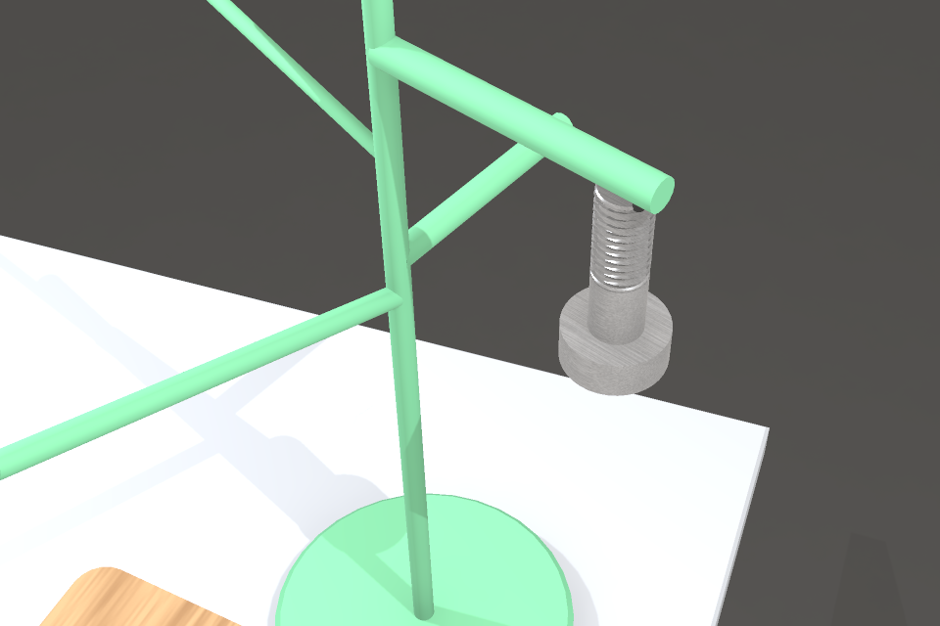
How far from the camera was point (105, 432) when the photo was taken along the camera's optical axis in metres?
0.479

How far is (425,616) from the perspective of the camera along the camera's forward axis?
75.0 centimetres

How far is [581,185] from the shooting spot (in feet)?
6.807

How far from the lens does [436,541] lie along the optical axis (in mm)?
784

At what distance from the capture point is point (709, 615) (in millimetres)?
770

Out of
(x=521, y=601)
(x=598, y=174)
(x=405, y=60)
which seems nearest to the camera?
(x=598, y=174)

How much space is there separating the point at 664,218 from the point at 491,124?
5.168 ft

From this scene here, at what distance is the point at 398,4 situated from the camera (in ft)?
7.768

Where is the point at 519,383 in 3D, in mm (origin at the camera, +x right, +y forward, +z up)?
(29, 878, -41)

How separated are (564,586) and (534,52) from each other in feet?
5.265

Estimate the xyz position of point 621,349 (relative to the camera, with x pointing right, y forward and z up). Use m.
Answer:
(0.050, 0.501, -0.012)

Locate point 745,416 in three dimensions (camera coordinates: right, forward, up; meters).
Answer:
(0.327, 1.794, -0.122)

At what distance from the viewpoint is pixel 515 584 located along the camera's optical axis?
766 mm

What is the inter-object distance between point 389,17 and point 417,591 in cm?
33.7

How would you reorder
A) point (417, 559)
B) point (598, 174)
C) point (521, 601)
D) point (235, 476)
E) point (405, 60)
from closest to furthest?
point (598, 174) < point (405, 60) < point (417, 559) < point (521, 601) < point (235, 476)

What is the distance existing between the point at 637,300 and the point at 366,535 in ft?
1.114

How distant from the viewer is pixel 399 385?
0.621 m

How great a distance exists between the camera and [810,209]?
2.033 metres

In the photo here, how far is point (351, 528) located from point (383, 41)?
1.186 ft

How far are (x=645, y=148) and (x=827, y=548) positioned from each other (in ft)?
2.258

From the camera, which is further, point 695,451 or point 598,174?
point 695,451

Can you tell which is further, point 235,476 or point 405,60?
point 235,476
